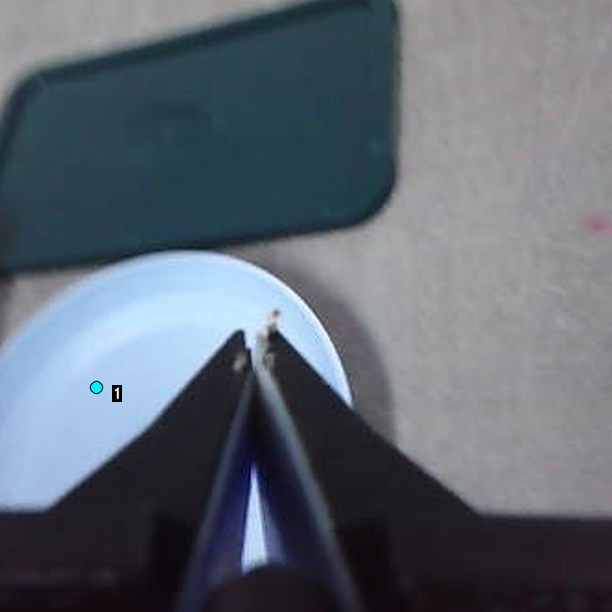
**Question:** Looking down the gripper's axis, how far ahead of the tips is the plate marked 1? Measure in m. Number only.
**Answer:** 0.239

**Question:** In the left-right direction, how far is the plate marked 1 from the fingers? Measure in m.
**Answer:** 0.078 left

